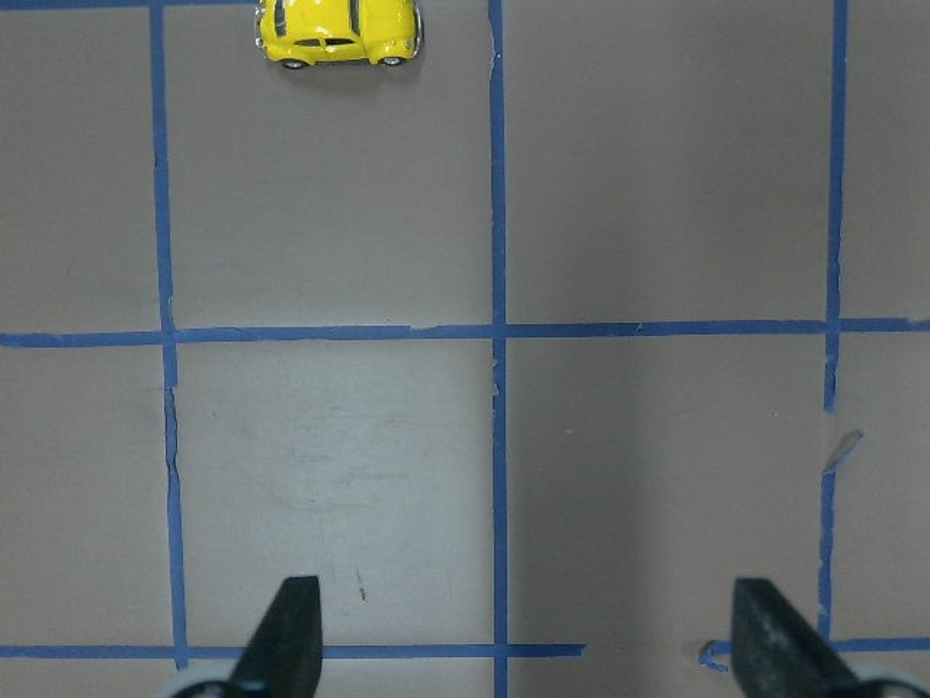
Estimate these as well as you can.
Input: How much do I need to move up or down, in my own frame, to center the gripper on the yellow beetle car (centimeters)? Round it.
Output: 24 cm up.
Input: Say whether the arm needs to shift left or right to align with the yellow beetle car.
Output: Left.
Input: Please estimate how far the yellow beetle car lies ahead of the gripper tips along its pointing axis. Give it in centimeters. Round it.
Output: ~32 cm.
